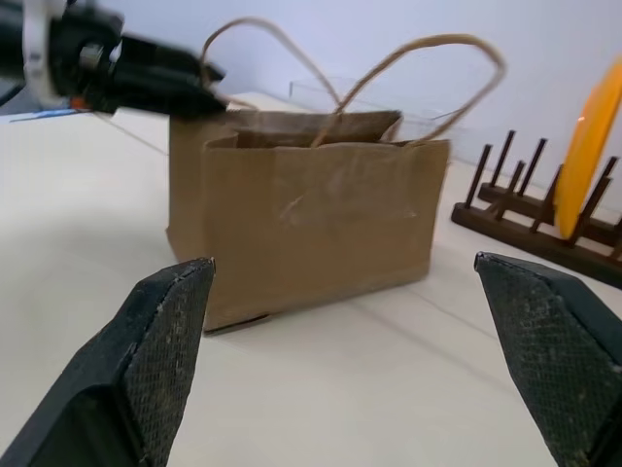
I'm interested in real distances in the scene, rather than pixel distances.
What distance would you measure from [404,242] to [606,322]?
24.8 cm

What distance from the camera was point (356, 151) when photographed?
0.26 meters

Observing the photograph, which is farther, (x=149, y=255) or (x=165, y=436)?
(x=149, y=255)

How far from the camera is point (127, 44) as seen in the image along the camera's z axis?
0.27m

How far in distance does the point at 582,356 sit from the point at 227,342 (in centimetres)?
22.4

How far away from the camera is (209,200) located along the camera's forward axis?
225mm

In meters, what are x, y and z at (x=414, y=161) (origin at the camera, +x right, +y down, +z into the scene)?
(0.081, -0.053, 0.286)

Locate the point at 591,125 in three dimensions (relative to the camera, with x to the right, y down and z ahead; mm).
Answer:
(250, -94, 331)

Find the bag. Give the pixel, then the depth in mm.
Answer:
(311, 214), 259 mm

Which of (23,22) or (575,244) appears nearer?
(23,22)

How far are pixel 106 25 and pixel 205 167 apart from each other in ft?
0.35

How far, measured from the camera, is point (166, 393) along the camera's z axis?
2.79 inches

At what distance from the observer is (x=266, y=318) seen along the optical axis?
280mm

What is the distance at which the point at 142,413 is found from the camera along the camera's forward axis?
0.06 meters

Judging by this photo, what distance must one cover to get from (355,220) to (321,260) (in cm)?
3.8

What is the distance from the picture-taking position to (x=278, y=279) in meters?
0.27

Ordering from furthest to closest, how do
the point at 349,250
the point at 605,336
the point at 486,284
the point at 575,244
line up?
the point at 575,244 → the point at 349,250 → the point at 486,284 → the point at 605,336

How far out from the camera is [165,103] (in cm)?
23.2
